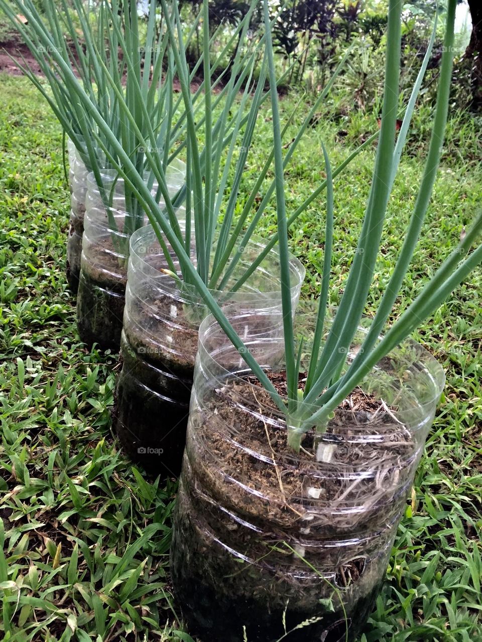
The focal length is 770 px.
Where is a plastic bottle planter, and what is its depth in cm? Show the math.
Location: (171, 348)
Edge pixels: (128, 454), (252, 243)
Span in pixels = √((252 − 128)² + (454 − 243)²) = 245 px
Real span ≈ 30.0 cm
Distance = focal length × real span / span in pixels = 770 × 30.0 / 245 = 94.3 cm
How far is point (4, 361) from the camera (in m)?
1.138
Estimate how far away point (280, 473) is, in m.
0.713
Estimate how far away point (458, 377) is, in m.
1.179
